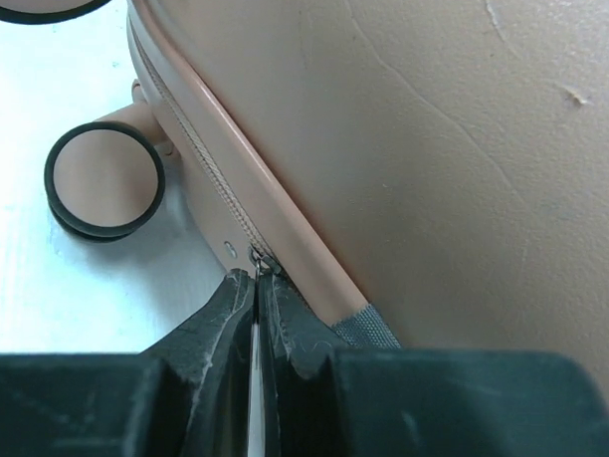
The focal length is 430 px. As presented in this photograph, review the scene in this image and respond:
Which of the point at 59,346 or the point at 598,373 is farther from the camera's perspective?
the point at 59,346

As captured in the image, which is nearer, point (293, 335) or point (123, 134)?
point (293, 335)

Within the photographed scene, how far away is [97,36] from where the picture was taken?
10.53 inches

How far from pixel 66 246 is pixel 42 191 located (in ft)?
0.113

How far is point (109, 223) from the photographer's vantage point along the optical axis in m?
0.202

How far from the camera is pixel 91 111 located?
0.819 ft

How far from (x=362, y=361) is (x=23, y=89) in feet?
0.925

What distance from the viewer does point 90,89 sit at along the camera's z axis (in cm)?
25.4

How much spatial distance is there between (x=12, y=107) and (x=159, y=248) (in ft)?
0.392

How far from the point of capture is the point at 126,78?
10.43 inches

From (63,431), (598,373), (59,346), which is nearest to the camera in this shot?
(63,431)

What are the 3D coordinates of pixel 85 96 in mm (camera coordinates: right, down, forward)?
(-134, -81, 251)

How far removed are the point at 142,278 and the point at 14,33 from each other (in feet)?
0.572

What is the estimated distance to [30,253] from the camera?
0.213m

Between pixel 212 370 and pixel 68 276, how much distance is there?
18.3cm

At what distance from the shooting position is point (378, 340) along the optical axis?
0.115 metres

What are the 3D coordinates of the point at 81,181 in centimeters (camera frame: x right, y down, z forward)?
(-10.9, -2.3, 20.1)

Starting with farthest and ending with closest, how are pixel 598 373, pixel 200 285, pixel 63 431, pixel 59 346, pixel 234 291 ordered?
1. pixel 200 285
2. pixel 59 346
3. pixel 234 291
4. pixel 598 373
5. pixel 63 431

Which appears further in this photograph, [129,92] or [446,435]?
[129,92]

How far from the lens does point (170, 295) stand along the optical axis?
231mm

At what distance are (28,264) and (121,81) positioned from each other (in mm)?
126

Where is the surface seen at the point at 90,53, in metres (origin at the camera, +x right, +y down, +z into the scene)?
(-0.136, -0.111, 0.262)

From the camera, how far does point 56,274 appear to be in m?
0.214
